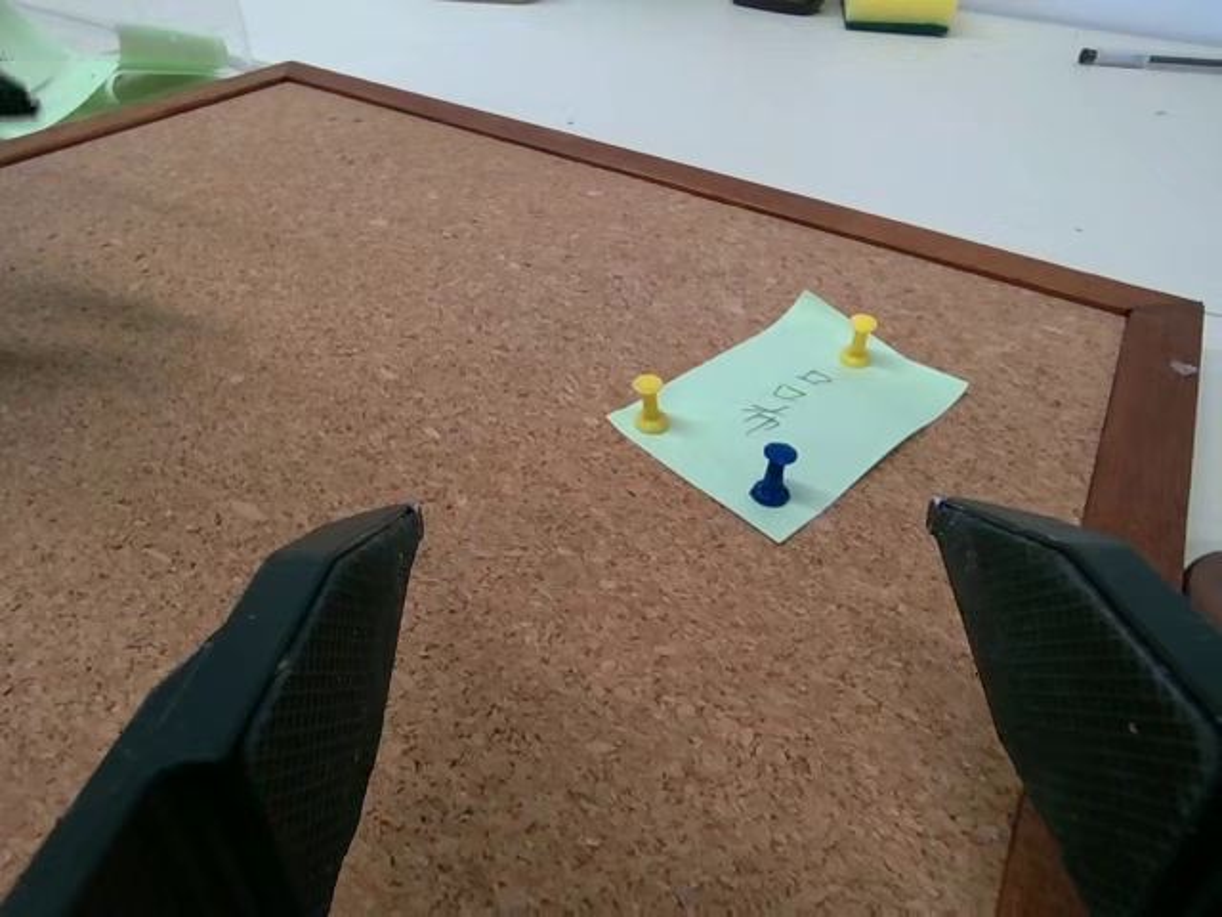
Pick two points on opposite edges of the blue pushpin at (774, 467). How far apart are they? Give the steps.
Real size ~ 1.3 cm
Endpoints: (768, 504), (779, 444)
Apparent size = sqrt((779 - 768)**2 + (504 - 444)**2) = 61 px
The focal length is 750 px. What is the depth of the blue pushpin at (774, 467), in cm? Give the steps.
Depth = focal length * real size / apparent size = 750 * 1.3 / 61 = 16.0 cm
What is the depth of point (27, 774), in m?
0.109
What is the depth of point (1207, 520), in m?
0.166
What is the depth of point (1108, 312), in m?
0.215
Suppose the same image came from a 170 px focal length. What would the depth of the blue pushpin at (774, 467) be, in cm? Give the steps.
Depth = focal length * real size / apparent size = 170 * 1.3 / 61 = 3.6 cm
